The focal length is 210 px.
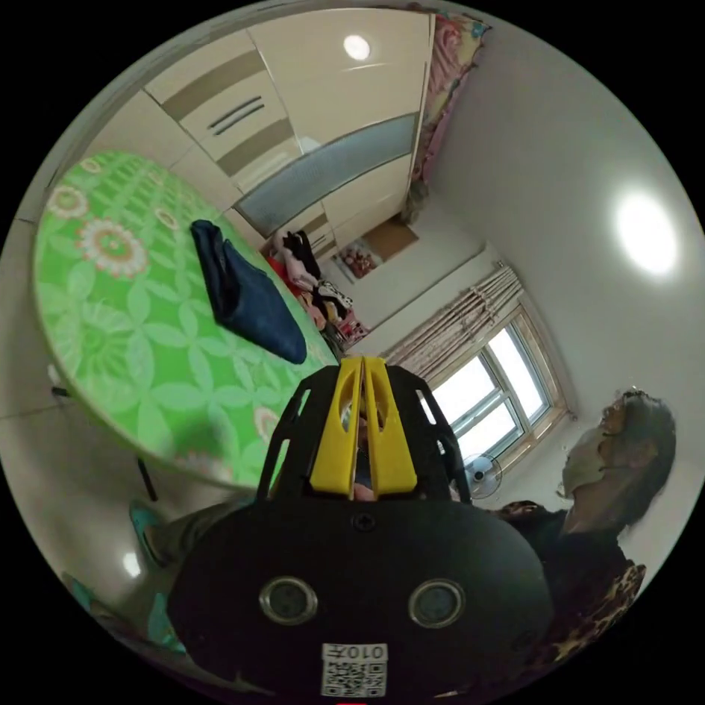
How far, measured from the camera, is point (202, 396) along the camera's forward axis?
219 mm

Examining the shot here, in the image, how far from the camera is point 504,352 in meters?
3.090

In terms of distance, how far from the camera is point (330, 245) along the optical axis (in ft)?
9.452

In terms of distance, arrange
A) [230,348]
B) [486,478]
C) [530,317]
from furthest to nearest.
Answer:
[530,317] → [486,478] → [230,348]

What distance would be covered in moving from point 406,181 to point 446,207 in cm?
118.2

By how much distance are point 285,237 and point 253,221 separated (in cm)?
40.3

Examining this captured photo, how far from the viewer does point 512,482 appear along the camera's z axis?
2.516 m

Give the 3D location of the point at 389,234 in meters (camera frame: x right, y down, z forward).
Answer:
(0.627, -2.017, 3.243)

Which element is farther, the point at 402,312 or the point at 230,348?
the point at 402,312

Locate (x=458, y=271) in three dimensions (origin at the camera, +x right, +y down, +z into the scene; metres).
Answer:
(1.704, -1.319, 3.008)

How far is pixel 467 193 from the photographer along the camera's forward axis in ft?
7.883

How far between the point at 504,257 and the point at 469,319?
1328mm

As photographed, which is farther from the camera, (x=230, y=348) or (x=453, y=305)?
(x=453, y=305)

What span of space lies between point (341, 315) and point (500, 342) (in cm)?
273.6

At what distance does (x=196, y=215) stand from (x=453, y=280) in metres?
3.367

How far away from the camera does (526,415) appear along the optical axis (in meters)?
2.883

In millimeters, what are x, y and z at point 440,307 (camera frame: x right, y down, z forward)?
(1353, -700, 3032)

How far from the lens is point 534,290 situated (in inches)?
98.70

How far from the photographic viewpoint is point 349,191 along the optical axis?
6.685 ft

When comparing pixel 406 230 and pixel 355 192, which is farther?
pixel 406 230

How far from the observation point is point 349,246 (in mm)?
3300

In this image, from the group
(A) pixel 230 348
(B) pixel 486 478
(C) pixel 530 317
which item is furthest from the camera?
(C) pixel 530 317

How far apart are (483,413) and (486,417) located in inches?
4.89
